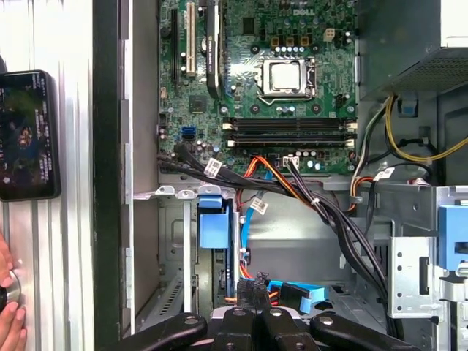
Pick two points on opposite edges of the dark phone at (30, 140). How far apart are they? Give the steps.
Actual size ≈ 16.4 cm
Edge pixels: (30, 71), (30, 199)
Size in the image = 199 - 71 = 128 px
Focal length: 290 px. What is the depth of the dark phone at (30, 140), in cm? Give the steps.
Distance from the camera = focal length × actual size / size in the image = 290 × 16.4 / 128 = 37.2 cm
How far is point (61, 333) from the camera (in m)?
0.384
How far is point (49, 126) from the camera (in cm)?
36.8
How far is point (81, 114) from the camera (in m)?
0.379
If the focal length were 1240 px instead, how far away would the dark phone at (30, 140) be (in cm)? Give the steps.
Distance from the camera = focal length × actual size / size in the image = 1240 × 16.4 / 128 = 158.9 cm
